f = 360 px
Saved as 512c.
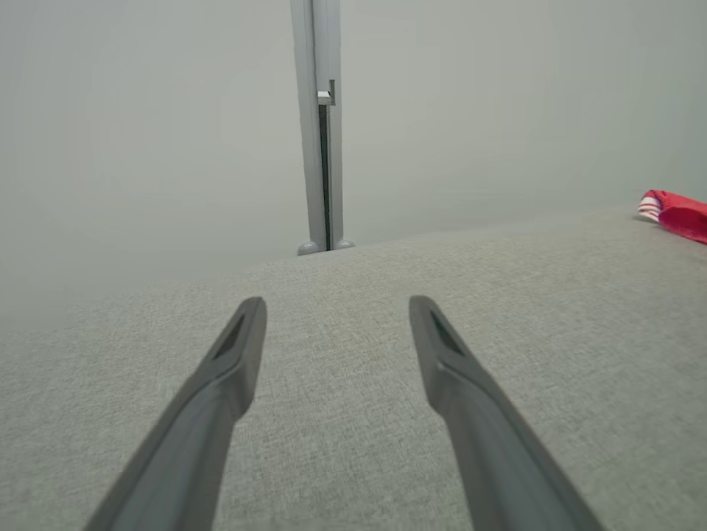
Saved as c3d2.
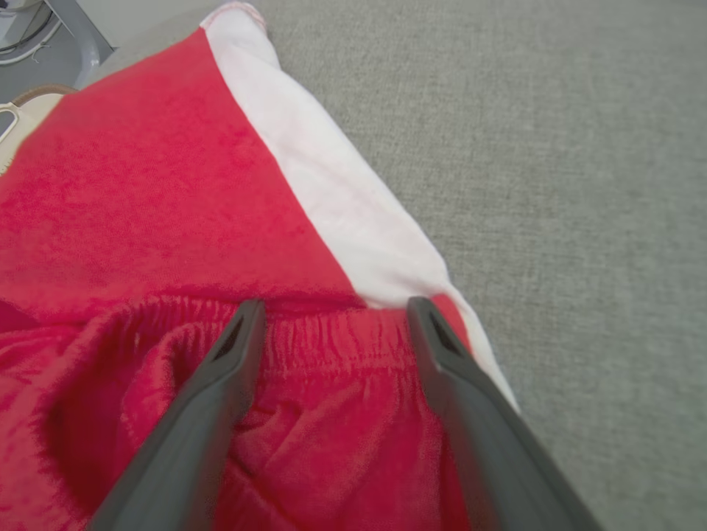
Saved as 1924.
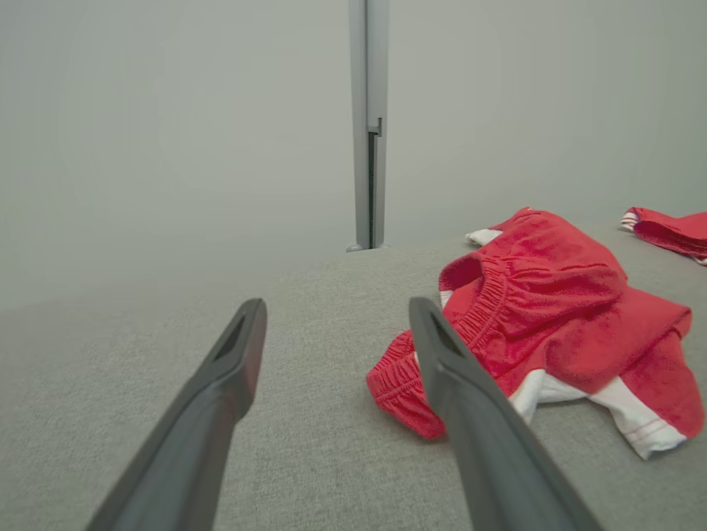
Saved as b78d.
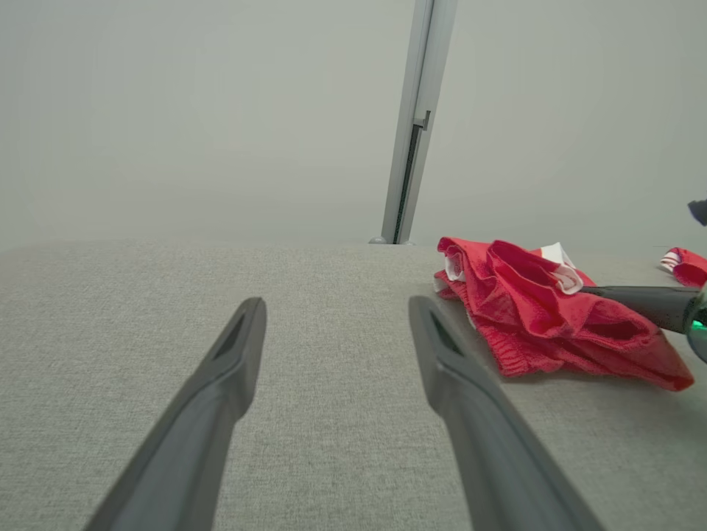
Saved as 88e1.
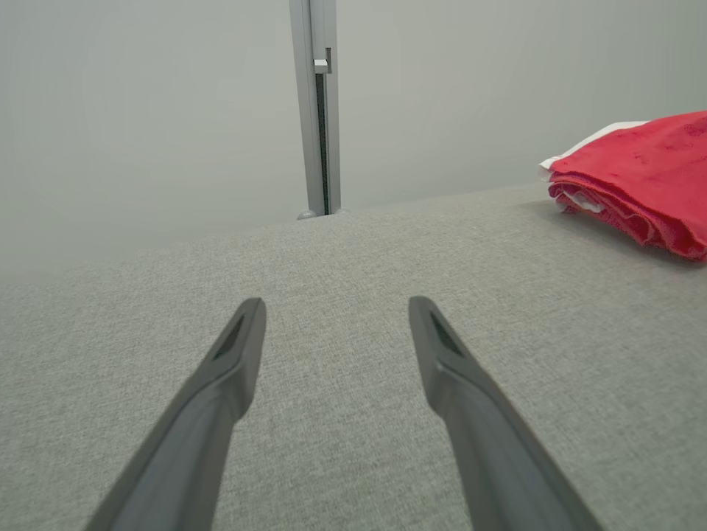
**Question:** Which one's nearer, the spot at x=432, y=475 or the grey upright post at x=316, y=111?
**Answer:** spot at x=432, y=475

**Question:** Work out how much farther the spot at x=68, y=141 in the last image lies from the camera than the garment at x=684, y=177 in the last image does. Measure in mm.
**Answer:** 255

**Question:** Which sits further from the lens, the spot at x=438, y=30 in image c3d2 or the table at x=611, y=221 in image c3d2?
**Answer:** spot at x=438, y=30 in image c3d2

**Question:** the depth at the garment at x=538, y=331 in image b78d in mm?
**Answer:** 243

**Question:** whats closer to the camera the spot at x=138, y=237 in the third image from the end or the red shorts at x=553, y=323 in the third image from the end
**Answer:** red shorts at x=553, y=323 in the third image from the end

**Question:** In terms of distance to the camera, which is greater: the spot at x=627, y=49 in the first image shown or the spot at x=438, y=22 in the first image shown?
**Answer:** spot at x=627, y=49 in the first image shown

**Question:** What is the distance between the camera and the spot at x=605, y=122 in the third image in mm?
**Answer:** 808

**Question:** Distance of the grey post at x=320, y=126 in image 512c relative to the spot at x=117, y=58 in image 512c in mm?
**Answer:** 296

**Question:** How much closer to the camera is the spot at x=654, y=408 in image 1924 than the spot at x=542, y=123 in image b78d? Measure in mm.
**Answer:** 503

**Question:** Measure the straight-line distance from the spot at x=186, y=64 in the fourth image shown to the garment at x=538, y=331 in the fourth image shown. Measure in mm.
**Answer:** 682

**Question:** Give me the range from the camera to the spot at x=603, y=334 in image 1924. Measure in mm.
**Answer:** 247

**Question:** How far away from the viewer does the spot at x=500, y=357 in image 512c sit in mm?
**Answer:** 202

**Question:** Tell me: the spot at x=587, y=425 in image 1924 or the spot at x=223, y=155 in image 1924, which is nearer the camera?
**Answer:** spot at x=587, y=425 in image 1924

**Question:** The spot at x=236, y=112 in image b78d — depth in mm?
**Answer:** 667

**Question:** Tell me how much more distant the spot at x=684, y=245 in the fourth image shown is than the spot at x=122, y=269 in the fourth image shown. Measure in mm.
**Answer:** 511

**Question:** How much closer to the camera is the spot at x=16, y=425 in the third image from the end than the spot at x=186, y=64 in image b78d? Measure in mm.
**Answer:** 386

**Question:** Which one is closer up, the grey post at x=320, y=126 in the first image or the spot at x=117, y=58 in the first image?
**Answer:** spot at x=117, y=58 in the first image

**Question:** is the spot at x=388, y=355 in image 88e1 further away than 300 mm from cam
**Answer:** no

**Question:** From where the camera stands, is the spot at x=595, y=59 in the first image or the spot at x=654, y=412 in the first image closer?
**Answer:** spot at x=654, y=412 in the first image

